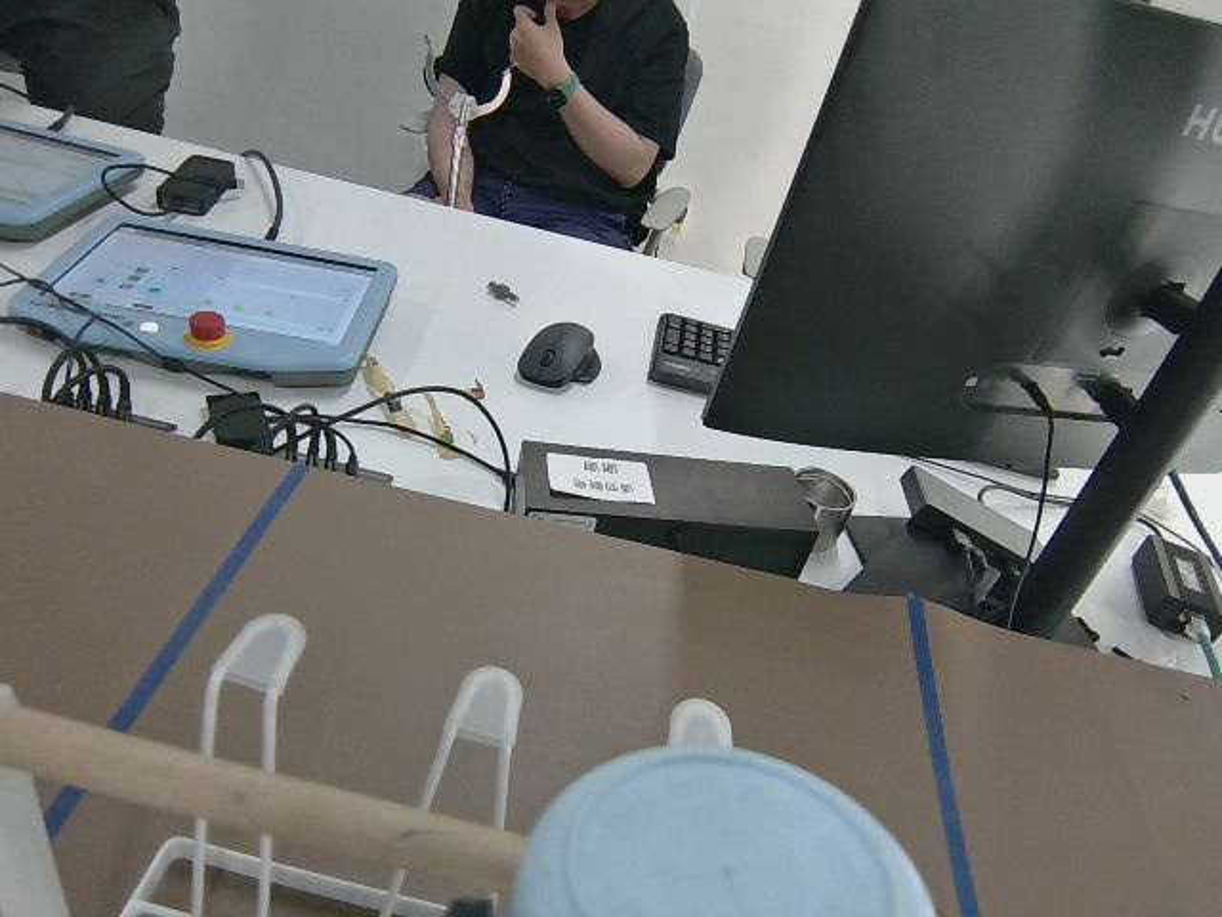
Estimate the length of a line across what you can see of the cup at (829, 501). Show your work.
Actual span ≈ 5.9 cm
Edges: (822, 471), (837, 536)
Apparent span = sqrt((837 - 822)^2 + (536 - 471)^2) = 67 px
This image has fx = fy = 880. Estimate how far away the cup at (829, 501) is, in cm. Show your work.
Depth = focal length * actual span / apparent span = 880 * 5.9 / 67 = 77.5 cm
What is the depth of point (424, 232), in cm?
108.7
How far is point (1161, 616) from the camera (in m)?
0.762
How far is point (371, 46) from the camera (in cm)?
223.9
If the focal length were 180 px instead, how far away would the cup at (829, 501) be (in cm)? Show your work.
Depth = focal length * actual span / apparent span = 180 * 5.9 / 67 = 15.9 cm
